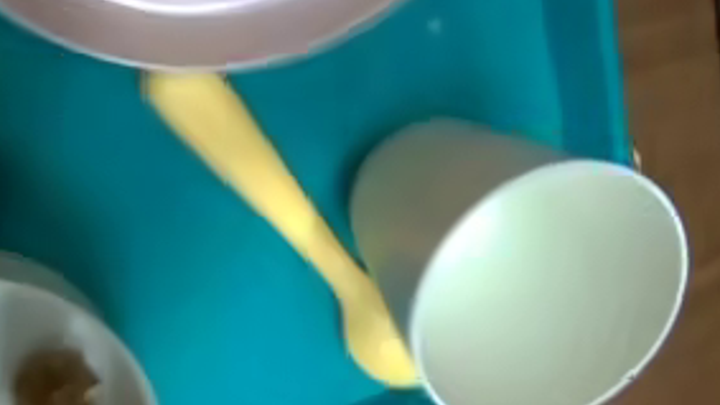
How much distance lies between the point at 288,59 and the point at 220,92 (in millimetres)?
25

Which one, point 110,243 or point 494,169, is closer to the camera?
point 494,169

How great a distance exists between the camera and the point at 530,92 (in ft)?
0.97

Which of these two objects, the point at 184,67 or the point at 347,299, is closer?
the point at 184,67

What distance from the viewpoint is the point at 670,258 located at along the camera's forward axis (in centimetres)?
22.9

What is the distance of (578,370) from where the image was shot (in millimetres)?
242

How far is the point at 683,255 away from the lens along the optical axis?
228 millimetres

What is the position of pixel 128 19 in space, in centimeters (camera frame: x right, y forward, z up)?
(-6.7, 23.7, 5.3)

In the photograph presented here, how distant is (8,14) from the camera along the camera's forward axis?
215 millimetres

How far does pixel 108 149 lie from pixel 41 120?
22 mm

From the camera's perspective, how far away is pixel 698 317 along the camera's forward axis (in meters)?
0.36

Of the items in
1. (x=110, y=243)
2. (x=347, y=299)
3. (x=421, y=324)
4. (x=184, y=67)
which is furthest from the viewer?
(x=347, y=299)

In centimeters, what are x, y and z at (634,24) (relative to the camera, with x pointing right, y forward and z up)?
(9.0, 30.0, 5.9)

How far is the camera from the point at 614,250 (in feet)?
0.77

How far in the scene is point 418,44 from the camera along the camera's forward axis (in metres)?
0.28

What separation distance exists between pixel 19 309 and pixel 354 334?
118 millimetres

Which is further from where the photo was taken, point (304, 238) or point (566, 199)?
point (304, 238)

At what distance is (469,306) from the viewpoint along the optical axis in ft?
0.78

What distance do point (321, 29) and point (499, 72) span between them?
0.07m

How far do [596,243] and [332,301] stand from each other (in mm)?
102

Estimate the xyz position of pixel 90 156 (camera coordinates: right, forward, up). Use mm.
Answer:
(-86, 256, 15)

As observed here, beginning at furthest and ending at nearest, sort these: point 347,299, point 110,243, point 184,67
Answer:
1. point 347,299
2. point 110,243
3. point 184,67

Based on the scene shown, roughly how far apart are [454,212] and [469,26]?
0.303ft
